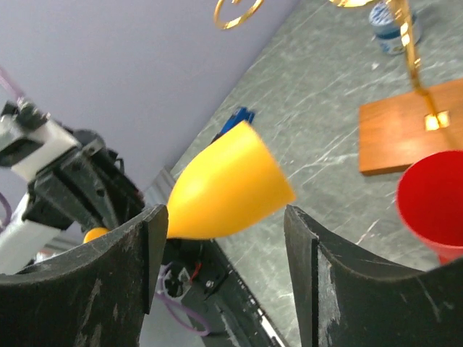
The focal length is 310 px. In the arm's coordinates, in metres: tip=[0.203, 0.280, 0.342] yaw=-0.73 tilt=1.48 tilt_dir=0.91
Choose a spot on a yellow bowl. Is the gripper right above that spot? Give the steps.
Yellow bowl: at (229, 184)
Going straight down, the gripper lands at: (405, 311)
Error right in the image ≈ -0.042 m
Error up in the image ≈ 0.056 m
Image right, in the arm's axes = (cos(yaw), sin(yaw)) = (cos(-0.73), sin(-0.73)) = (0.745, -0.667)
Image up, in the arm's axes = (-sin(yaw), cos(yaw)) = (0.667, 0.745)
Move = error right × image right + error up × image up = -0.042 × (0.745, -0.667) + 0.056 × (0.667, 0.745) = (0.006, 0.070) m
New position = tip + move = (0.203, 0.280) + (0.006, 0.070) = (0.209, 0.350) m
Distance to move = √(0.006² + 0.070²) = 0.070 m
Lined up (within 0.02 m)? 0.070 ≥ 0.02, so no
